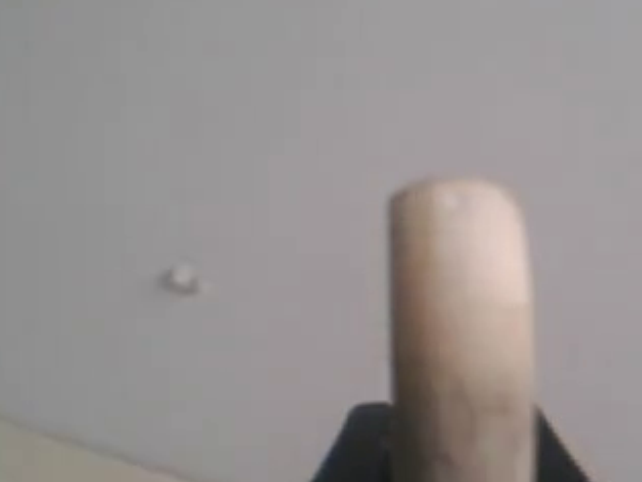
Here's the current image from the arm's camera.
**Question:** From the viewpoint of this shot, is pixel column 510, row 340 under 20 centimetres away?
**Answer:** Yes.

**Question:** Depth-wise, which is further back, pixel column 66, row 317 or pixel column 583, row 264?
**Answer:** pixel column 66, row 317

**Question:** Give the depth of pixel column 604, row 97 relative to the camera. In centimeters, please. Number only.
**Answer:** 40.7

**Question:** Where along the depth axis is pixel column 350, row 88, counting from the camera in centimeters? Number only.
**Answer:** 46.1

**Question:** I need the actual distance from pixel column 66, row 317 to pixel column 587, row 99, not the on-screen one. In centimeters, please. Number only.
**Answer:** 32.9

